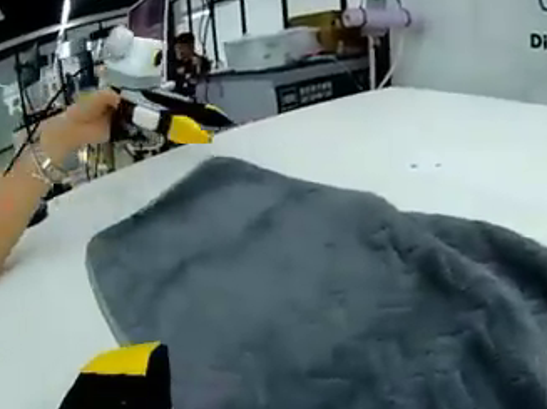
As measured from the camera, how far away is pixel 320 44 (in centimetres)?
246.8

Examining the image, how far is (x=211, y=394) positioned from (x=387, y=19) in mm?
2338

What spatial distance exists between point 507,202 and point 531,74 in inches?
88.84

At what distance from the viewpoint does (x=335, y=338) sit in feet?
0.70

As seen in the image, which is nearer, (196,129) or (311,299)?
(311,299)

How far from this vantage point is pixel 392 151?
52.3 cm

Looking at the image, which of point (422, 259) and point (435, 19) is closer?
point (422, 259)

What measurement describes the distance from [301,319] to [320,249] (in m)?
0.08

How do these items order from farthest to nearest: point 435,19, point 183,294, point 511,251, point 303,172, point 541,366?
point 435,19
point 303,172
point 183,294
point 511,251
point 541,366

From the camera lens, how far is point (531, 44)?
5.644 feet

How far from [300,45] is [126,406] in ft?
8.39

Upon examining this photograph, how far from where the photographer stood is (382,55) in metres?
2.36

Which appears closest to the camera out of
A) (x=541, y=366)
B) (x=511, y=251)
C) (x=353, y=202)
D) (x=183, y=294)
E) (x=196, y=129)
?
(x=541, y=366)

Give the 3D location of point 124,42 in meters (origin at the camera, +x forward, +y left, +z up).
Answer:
(0.371, 0.193, 0.188)

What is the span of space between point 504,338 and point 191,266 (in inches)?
10.20

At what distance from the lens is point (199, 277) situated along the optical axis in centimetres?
29.8

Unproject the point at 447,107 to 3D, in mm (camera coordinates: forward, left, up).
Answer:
(754, -414, 238)

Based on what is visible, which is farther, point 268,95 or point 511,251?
point 268,95

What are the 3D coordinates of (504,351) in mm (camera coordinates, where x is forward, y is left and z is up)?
(163, -130, -92)

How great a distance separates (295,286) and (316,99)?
2227 millimetres

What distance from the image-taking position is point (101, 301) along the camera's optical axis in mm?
289

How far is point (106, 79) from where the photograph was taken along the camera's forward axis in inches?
14.81

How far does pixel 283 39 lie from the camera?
219.7 cm
